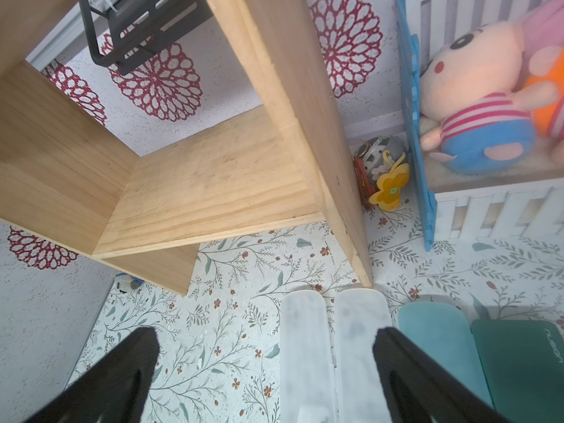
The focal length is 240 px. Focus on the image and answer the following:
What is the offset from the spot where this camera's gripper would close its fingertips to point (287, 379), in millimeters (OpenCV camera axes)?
(13, 181, 258)

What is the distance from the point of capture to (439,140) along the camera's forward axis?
1.120 ft

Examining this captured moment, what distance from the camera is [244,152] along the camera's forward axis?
0.31 meters

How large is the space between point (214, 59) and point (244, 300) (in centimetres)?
44.9

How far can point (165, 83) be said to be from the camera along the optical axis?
0.51 meters

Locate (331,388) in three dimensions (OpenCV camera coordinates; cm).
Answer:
(6.5, 22.2, 32.8)

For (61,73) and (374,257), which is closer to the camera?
(374,257)

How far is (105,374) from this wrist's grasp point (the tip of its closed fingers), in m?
0.05

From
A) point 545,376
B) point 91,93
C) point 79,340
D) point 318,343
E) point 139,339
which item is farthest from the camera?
point 79,340

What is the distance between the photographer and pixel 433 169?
35.0cm

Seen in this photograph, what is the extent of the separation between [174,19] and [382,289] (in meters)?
0.48

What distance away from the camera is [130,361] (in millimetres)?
81

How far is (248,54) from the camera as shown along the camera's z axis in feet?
0.35

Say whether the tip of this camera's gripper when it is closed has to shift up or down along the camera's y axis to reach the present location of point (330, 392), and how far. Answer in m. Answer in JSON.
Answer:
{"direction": "down", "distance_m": 0.177}

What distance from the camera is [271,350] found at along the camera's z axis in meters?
0.38

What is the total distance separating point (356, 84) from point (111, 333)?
2.520 feet

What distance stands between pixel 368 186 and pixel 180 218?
30.3 cm

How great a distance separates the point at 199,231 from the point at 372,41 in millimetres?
417

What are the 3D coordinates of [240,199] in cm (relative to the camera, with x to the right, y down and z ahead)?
(-4.9, -1.3, 26.9)

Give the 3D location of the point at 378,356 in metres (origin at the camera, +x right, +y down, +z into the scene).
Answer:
(0.040, 0.056, 0.103)

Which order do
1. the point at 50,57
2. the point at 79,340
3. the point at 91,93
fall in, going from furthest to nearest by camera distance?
the point at 79,340
the point at 91,93
the point at 50,57

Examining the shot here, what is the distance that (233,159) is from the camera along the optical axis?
0.31 meters

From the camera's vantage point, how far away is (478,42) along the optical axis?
0.958 feet

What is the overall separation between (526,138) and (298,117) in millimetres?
294

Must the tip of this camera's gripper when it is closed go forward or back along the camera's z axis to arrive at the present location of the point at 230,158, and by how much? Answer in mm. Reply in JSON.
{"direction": "forward", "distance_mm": 221}

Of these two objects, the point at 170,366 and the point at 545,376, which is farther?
the point at 170,366

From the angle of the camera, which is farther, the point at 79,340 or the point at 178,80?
the point at 79,340
